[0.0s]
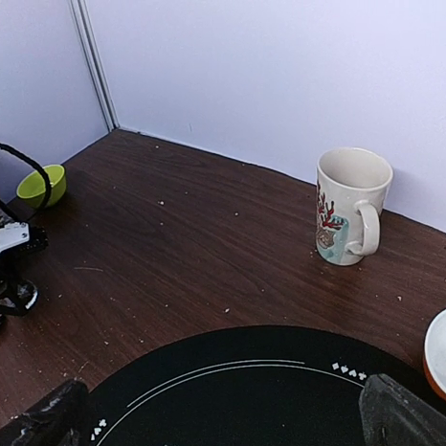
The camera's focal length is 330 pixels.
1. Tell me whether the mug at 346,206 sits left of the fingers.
Nope.
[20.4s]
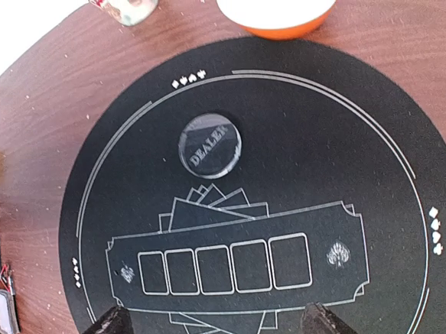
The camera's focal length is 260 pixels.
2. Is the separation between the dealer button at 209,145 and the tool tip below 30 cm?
Yep.
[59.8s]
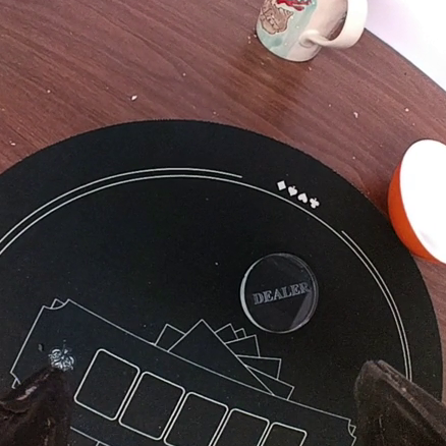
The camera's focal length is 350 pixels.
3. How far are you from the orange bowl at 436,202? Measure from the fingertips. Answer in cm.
About 29.4 cm.
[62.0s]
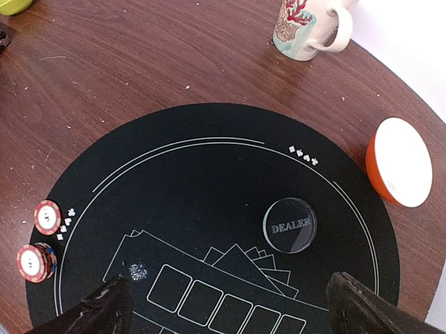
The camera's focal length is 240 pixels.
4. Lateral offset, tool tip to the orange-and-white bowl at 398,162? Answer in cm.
Right: 23.4 cm.
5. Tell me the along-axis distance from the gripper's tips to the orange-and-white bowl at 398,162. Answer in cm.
About 18.1 cm.
